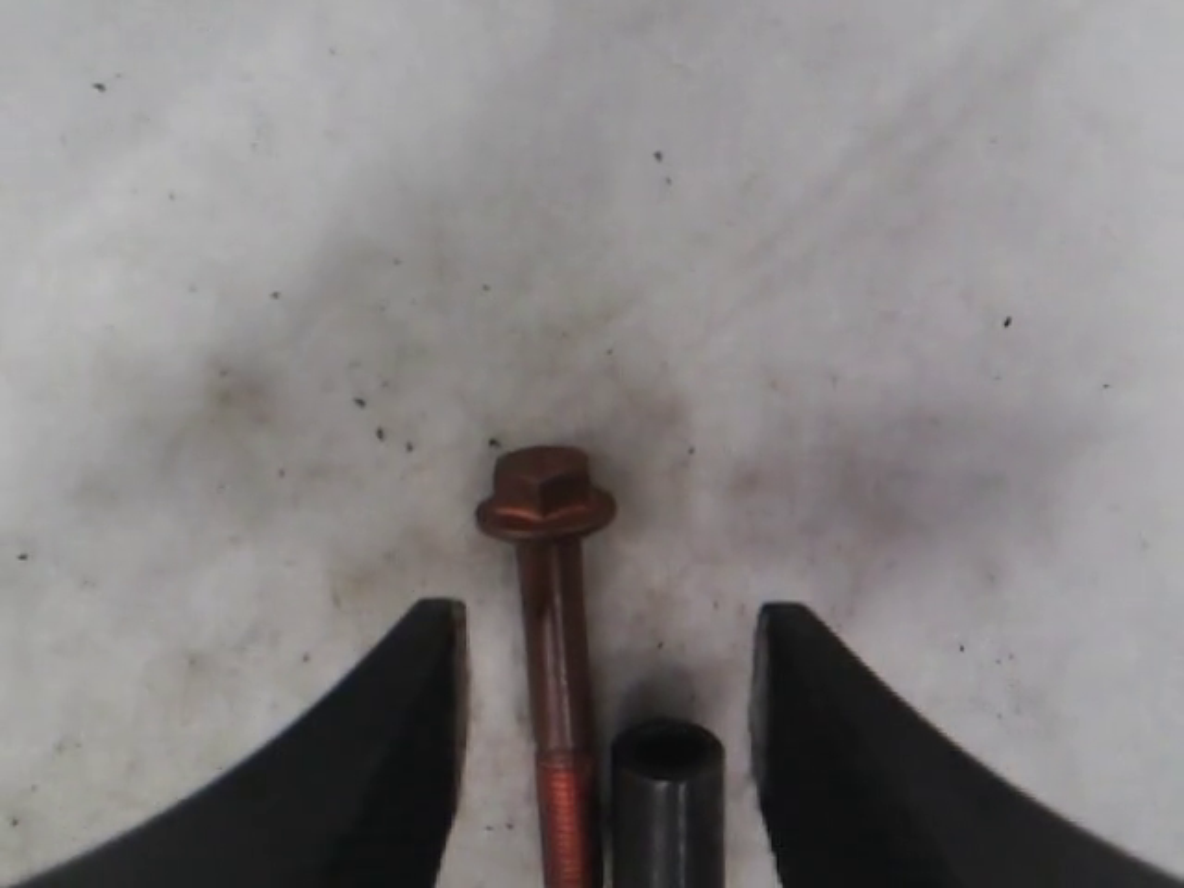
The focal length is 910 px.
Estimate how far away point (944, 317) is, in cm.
15.0
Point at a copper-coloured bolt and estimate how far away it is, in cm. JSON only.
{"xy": [557, 613], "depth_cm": 14.0}
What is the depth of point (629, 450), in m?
0.146
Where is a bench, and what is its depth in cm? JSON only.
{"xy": [870, 243], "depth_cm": 14.6}
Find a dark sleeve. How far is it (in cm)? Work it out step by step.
Position in the image: (666, 805)
Opposite edges: (609, 802), (724, 802)
Apparent size = 724 - 609 = 115 px
Actual size ~ 1.8 cm
Distance = focal length * actual size / apparent size = 910 * 1.8 / 115 = 14.2 cm
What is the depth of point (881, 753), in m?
0.079
